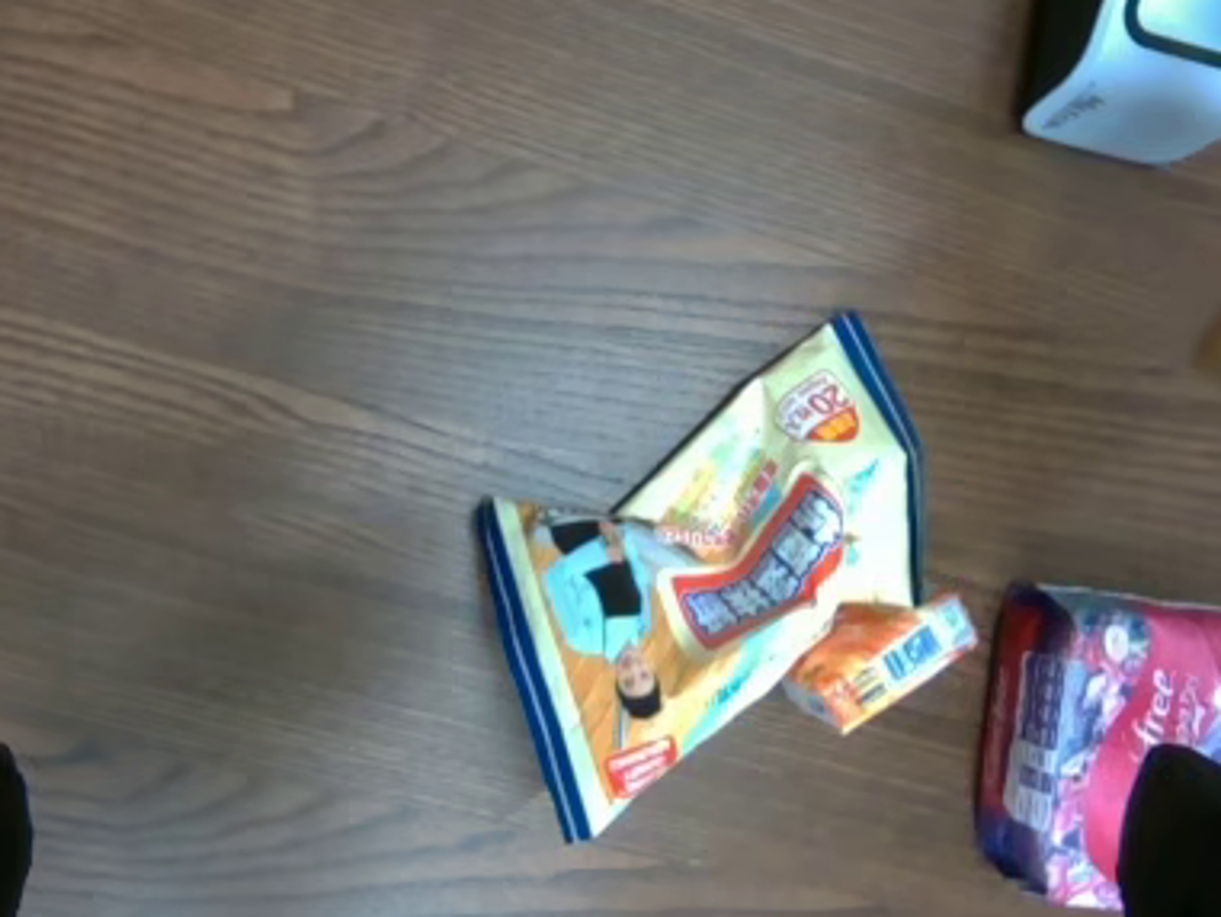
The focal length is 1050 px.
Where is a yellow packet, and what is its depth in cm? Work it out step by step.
Location: (664, 597)
Edge pixels: (517, 682), (921, 467)
Size in pixels = √((921 - 517)² + (682 - 467)²) = 458 px
True size ≈ 19.8 cm
Depth = focal length · true size / size in pixels = 1050 · 19.8 / 458 = 45.4 cm
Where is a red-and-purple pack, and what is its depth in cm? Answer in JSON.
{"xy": [1126, 674], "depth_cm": 44.0}
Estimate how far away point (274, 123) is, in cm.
44.6
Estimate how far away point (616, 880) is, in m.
0.459
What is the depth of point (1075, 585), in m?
0.502
